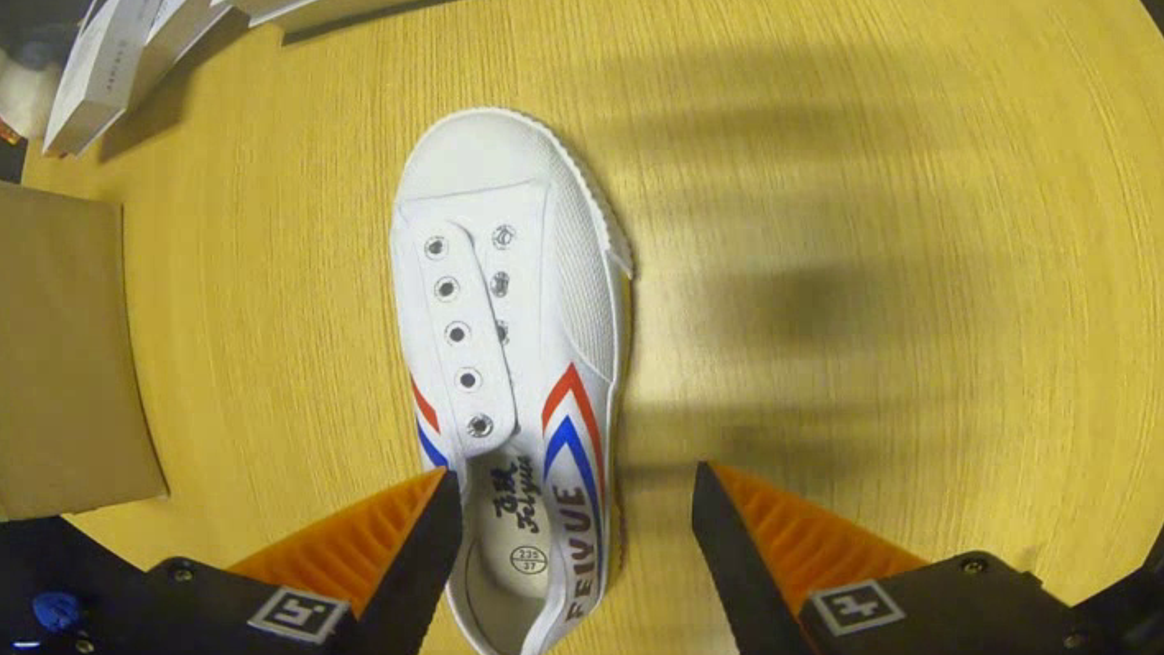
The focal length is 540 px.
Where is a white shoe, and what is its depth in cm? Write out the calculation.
Pixel: (507, 244)
Edges: (415, 399), (619, 373)
Span in pixels = sqrt((619 - 415)**2 + (399 - 373)**2) = 206 px
Real span ~ 7.4 cm
Distance = focal length * real span / span in pixels = 540 * 7.4 / 206 = 19.4 cm
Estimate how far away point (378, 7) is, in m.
0.266
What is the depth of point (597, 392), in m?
0.181
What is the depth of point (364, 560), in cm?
9.1
